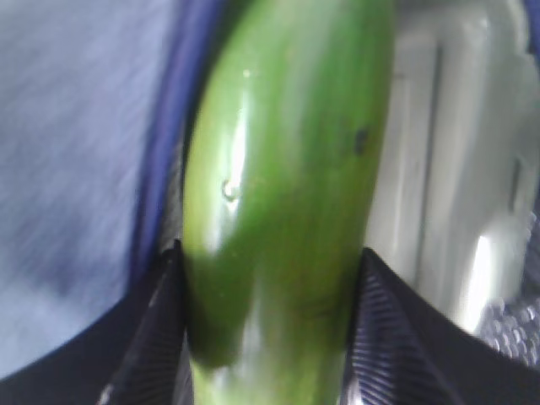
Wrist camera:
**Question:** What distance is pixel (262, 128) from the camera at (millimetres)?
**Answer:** roughly 84mm

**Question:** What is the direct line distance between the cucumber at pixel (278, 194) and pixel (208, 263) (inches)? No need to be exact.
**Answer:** roughly 1in

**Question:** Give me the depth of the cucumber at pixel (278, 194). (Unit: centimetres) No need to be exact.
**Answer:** roughly 9cm

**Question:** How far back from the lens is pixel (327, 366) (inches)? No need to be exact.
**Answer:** roughly 4in

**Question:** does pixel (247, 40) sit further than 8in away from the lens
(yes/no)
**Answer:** no

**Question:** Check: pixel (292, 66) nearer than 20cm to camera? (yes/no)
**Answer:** yes

